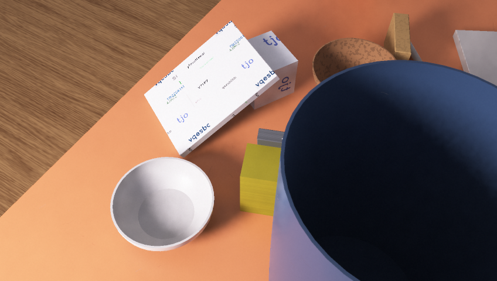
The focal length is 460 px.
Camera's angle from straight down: 36 degrees
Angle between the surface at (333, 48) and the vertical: 17 degrees
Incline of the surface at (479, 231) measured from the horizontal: 89 degrees
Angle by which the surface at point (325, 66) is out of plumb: 25 degrees
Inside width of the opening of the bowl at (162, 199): 8.5 cm
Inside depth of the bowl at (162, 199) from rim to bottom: 2.5 cm
